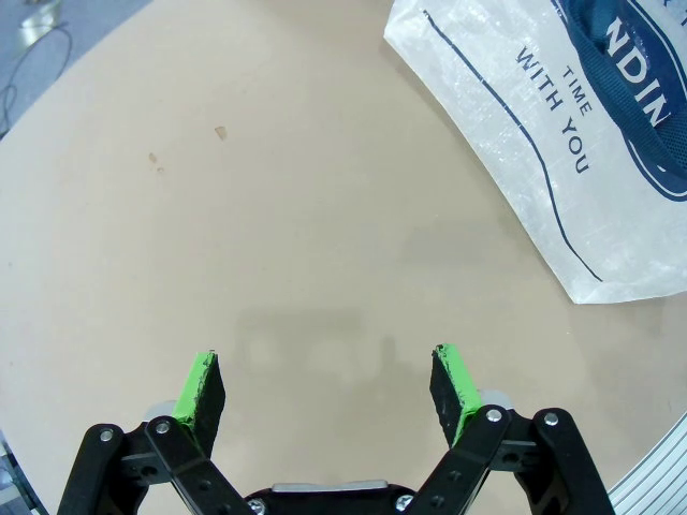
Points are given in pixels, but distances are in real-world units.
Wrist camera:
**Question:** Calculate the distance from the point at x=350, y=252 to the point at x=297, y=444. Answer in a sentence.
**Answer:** They're about 5.3 inches apart.

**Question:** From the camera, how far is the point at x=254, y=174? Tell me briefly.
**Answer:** 10.4 inches.

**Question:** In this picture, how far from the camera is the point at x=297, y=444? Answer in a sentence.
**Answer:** I'd estimate 9.5 inches.

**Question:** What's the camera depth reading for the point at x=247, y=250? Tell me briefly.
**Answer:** Depth: 10.2 inches.

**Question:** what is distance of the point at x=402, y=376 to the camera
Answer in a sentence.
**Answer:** The camera is 9.5 inches from the point at x=402, y=376.

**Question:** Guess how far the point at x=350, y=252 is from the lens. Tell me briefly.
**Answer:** Somewhere near 10.0 inches.

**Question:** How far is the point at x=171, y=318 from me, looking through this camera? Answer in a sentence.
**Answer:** I'd estimate 10.2 inches.

